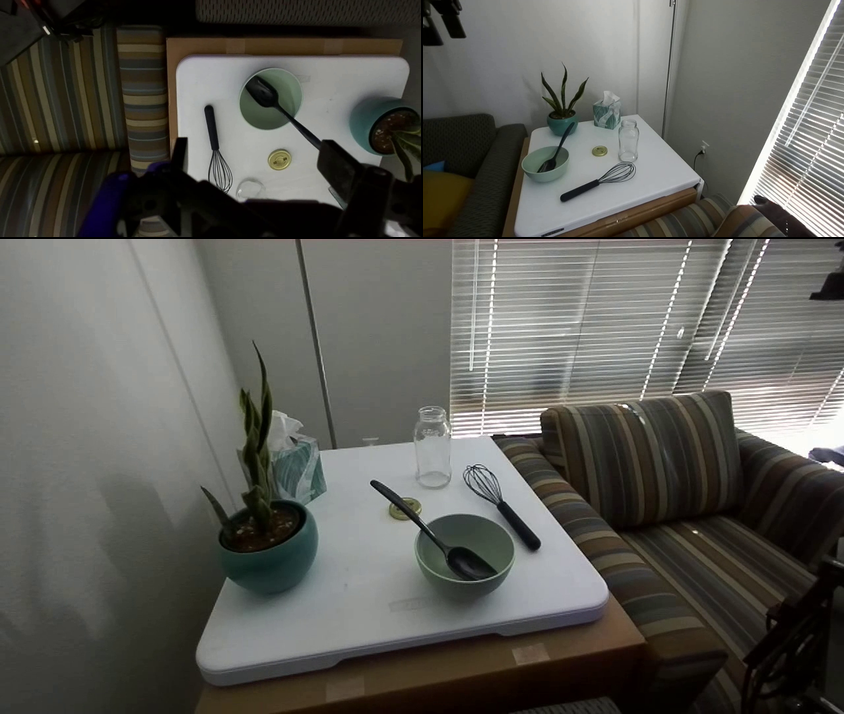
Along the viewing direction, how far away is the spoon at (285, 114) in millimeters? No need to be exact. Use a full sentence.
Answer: The distance from the camera to the spoon at (285, 114) comes out to 575 millimeters.
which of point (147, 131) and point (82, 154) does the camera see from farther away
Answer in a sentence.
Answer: In terms of distance to the camera, between point (147, 131) and point (82, 154) the larger belongs to point (82, 154).
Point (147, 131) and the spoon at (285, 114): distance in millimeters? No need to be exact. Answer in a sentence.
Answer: The real-world distance between point (147, 131) and the spoon at (285, 114) is approximately 390 millimeters.
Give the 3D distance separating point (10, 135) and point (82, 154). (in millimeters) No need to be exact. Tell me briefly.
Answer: Going straight from point (10, 135) to point (82, 154) covers 264 millimeters.
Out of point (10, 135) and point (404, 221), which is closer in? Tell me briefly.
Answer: Depth-wise, of point (10, 135) and point (404, 221), the nearer is point (404, 221).
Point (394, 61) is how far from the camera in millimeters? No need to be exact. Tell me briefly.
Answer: The image puts point (394, 61) at a depth of 614 millimeters.
